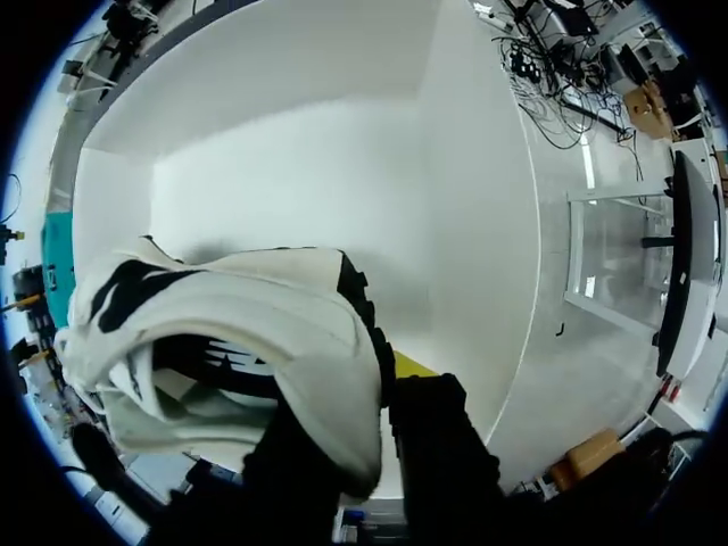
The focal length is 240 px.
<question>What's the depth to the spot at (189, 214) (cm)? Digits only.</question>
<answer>22.3</answer>
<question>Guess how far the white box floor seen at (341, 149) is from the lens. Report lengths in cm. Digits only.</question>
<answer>20.3</answer>
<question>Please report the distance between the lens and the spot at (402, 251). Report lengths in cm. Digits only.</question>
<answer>21.2</answer>
